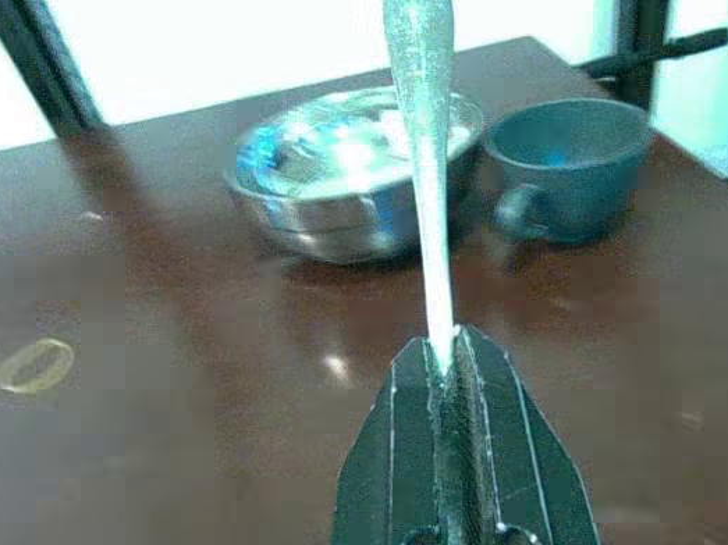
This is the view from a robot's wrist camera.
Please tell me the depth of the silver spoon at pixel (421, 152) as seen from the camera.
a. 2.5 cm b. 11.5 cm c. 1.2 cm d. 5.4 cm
b
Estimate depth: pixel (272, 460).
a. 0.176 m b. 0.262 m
b
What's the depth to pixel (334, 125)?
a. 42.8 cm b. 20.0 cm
a
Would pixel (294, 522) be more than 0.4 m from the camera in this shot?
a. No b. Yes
a
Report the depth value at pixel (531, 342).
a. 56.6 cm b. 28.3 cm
b
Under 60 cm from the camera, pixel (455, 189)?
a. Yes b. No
a
